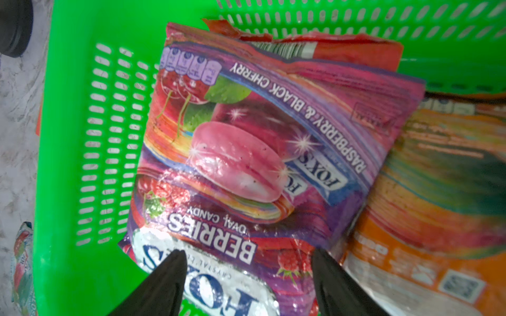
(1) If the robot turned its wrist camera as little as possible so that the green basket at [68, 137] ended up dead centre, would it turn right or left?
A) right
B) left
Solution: B
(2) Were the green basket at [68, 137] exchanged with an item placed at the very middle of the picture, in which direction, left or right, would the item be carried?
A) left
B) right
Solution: A
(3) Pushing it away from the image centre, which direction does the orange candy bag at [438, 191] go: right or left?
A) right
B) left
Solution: A
